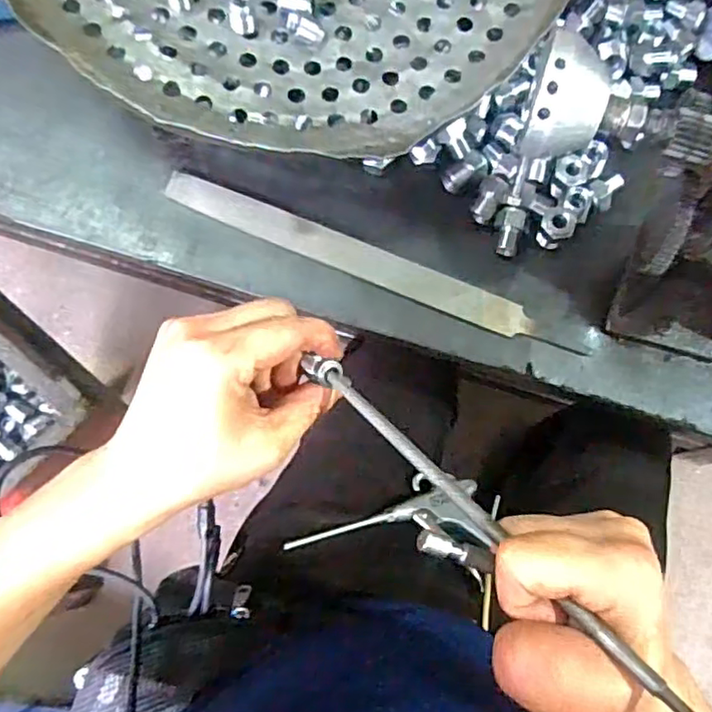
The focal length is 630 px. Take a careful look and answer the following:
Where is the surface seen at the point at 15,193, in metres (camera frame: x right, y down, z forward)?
(-0.224, -0.106, 0.465)

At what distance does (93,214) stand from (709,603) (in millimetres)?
1013

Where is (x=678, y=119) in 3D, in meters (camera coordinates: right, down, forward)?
(0.145, -0.105, 0.277)

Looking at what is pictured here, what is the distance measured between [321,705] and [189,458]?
6.49 inches

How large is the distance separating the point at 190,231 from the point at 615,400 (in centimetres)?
31.1

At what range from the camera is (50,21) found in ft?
1.342

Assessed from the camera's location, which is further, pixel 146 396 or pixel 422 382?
pixel 422 382

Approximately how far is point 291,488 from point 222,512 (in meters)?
0.158

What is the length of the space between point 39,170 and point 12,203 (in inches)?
1.09

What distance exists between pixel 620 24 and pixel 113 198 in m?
0.373

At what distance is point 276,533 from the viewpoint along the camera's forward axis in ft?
1.769

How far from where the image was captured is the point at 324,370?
1.022ft

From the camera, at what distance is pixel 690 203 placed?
310 millimetres

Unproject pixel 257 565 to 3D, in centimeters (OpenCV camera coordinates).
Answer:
(-7.9, 17.4, 52.4)

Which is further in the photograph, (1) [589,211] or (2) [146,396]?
(1) [589,211]

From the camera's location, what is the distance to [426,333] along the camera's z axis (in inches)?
16.90

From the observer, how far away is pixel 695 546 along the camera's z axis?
3.183 ft

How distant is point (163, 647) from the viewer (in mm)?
464

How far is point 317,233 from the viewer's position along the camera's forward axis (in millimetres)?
441

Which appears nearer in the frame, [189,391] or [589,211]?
[189,391]

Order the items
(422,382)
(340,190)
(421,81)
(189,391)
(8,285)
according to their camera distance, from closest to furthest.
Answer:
(189,391)
(421,81)
(340,190)
(422,382)
(8,285)

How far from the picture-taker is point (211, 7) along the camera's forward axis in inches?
16.88

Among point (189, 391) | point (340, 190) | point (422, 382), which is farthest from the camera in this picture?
point (422, 382)
